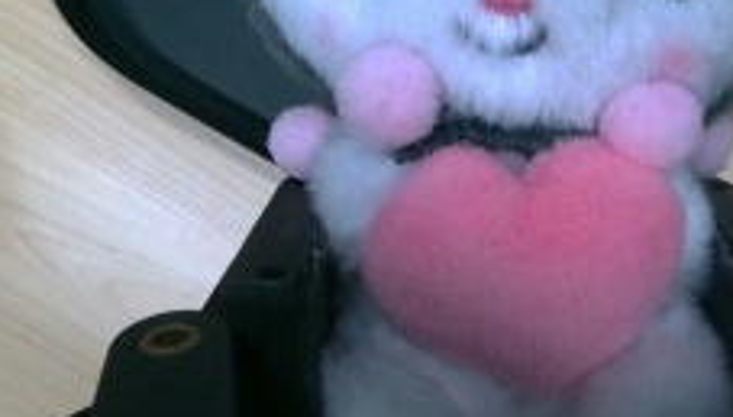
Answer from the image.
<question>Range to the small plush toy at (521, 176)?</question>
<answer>Somewhere near 7.5 centimeters.</answer>
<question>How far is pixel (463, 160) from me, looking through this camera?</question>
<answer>I'd say 7.5 centimeters.</answer>
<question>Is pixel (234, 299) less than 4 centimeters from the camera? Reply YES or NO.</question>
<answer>NO</answer>
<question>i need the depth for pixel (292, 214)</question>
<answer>Approximately 9.3 centimeters.</answer>
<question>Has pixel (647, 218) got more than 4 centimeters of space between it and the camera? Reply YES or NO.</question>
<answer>YES</answer>
